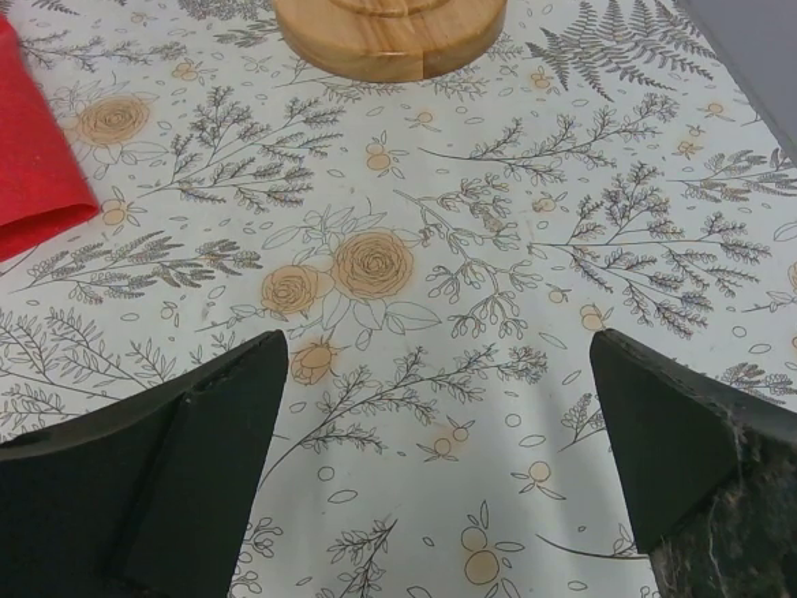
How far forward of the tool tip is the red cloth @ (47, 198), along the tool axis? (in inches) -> About 4 inches.
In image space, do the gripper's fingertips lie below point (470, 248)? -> Yes.
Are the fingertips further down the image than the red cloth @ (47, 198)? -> Yes.
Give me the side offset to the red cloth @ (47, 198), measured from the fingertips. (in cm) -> 19 centimetres to the left.
